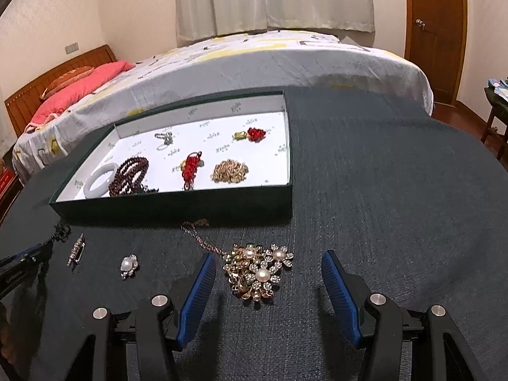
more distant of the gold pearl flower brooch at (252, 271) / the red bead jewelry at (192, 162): the red bead jewelry
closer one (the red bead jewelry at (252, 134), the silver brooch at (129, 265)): the silver brooch
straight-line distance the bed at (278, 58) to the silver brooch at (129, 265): 507 mm
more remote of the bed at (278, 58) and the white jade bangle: the bed
